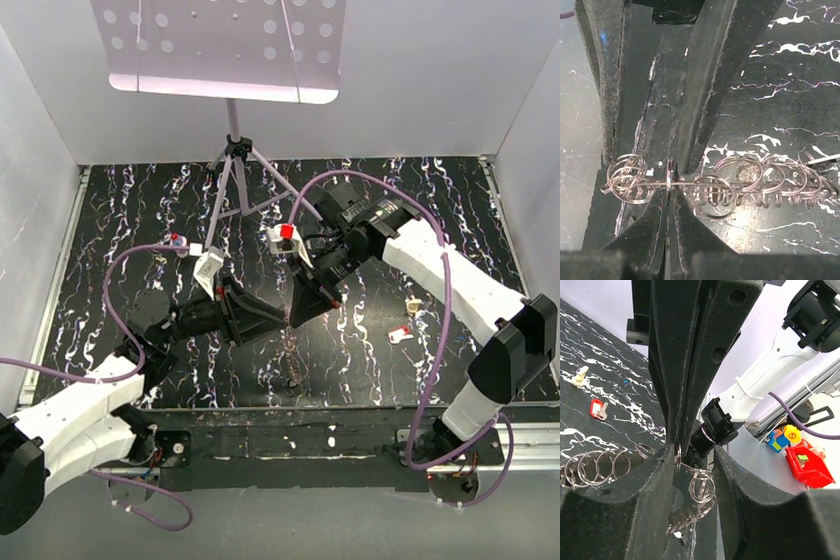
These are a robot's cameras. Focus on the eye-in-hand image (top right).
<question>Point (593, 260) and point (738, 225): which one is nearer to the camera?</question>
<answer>Point (593, 260).</answer>
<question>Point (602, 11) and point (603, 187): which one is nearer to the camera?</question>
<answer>Point (602, 11).</answer>
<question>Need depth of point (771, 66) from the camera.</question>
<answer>Approx. 0.380 m.</answer>
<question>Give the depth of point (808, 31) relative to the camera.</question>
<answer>Approx. 0.371 m.</answer>
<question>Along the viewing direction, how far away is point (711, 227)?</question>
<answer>Approx. 0.374 m.</answer>
